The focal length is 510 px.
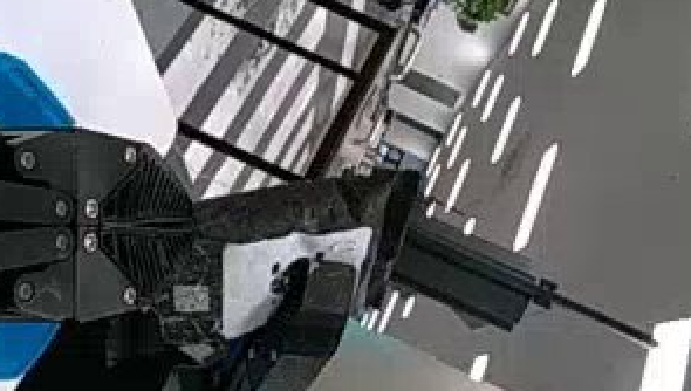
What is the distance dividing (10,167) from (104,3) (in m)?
0.49

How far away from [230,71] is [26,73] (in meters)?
2.96

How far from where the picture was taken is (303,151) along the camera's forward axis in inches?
273.21

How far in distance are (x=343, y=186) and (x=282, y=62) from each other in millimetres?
4137

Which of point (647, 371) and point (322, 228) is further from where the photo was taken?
point (647, 371)

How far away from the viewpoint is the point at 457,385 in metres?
2.38

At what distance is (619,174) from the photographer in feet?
12.00

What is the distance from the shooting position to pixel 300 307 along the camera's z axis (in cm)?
21.3

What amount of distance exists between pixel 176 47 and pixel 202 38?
259 millimetres

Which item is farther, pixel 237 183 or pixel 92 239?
pixel 237 183

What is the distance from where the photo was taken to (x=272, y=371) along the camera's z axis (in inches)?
9.17

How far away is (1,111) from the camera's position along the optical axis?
441mm

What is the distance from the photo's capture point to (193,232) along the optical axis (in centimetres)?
20.4

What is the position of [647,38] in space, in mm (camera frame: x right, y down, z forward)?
(2583, -1341, 4353)

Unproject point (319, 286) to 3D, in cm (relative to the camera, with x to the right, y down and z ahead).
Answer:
(-1.1, 4.0, 21.9)

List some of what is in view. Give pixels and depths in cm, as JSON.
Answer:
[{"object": "packet", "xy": [308, 204], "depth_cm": 22.3}]

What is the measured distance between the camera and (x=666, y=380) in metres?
2.22

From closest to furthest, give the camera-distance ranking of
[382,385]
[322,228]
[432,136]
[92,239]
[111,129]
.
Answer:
[92,239] < [322,228] < [111,129] < [382,385] < [432,136]
